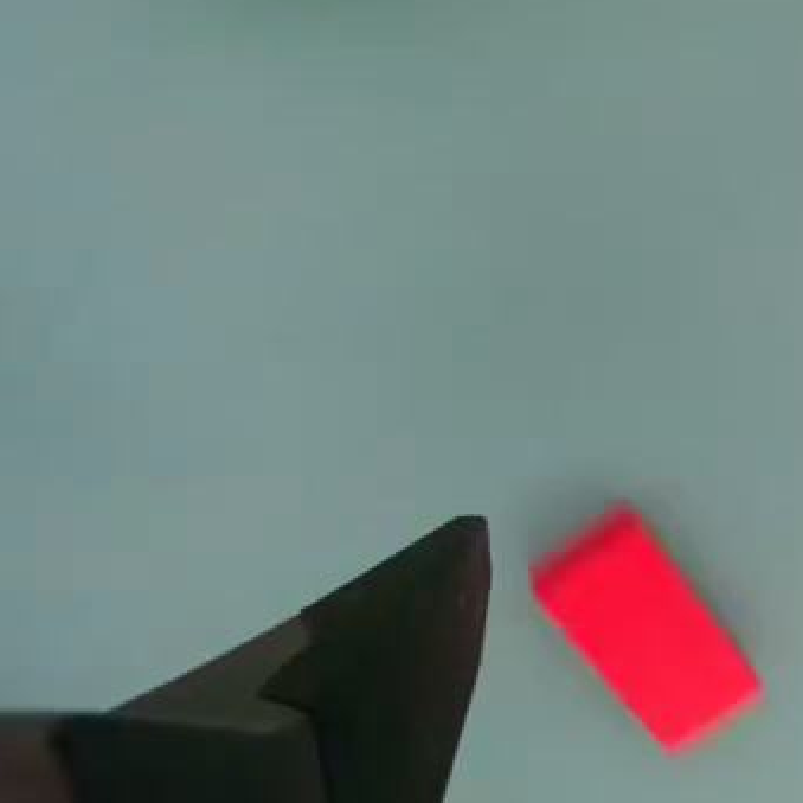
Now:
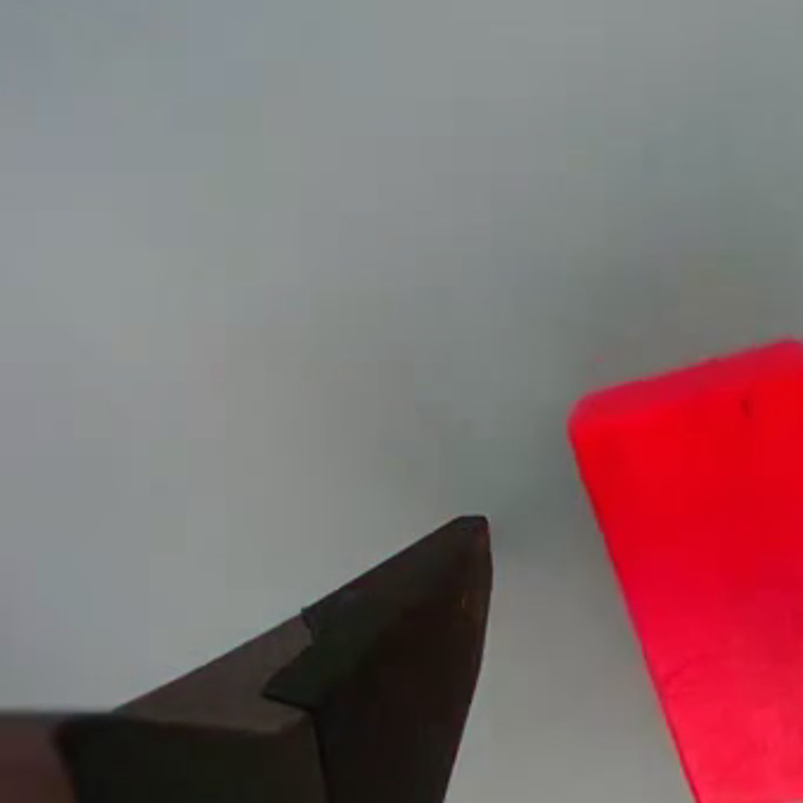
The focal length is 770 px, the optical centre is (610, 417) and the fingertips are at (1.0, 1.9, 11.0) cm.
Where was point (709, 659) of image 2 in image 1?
[642, 668]
